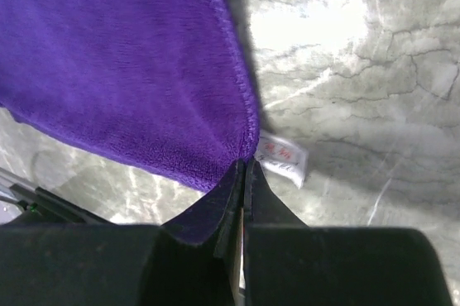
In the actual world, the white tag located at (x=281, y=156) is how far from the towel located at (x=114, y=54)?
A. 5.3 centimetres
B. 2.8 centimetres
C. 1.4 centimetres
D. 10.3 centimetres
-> D
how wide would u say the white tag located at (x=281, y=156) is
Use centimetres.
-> 2.5 centimetres
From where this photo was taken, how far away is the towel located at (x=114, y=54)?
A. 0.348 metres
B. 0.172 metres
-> B
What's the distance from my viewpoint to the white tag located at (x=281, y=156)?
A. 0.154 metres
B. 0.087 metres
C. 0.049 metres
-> A
